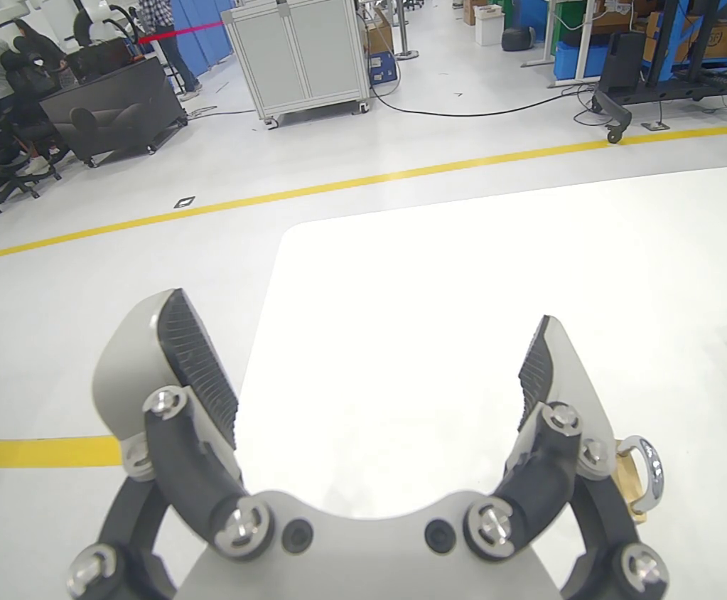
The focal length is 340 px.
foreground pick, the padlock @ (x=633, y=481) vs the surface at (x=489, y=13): The padlock @ (x=633, y=481)
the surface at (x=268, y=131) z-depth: 2.94 m
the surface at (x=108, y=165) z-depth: 3.20 m
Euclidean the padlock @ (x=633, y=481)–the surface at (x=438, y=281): 0.23 m
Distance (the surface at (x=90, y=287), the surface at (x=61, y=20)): 2.63 m
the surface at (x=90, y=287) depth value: 1.79 m
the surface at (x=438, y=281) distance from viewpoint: 0.36 m
